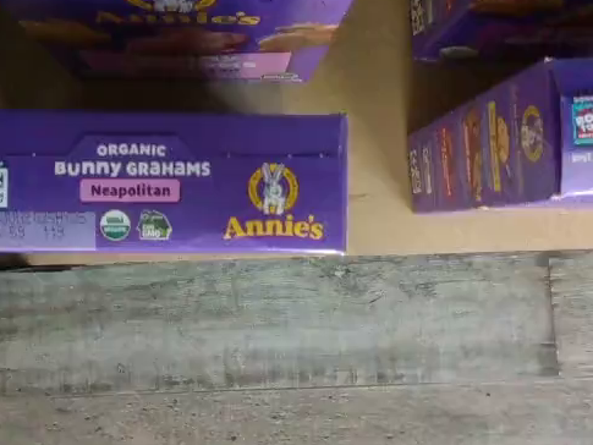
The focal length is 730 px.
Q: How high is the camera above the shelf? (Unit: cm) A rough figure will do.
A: It's 43 cm up.
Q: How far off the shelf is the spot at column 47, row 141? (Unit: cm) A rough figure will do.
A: It's 20 cm up.
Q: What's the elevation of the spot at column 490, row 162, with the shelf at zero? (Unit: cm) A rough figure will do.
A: Its height is 14 cm.
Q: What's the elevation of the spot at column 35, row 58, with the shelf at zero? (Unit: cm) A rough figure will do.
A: It's 0 cm up.
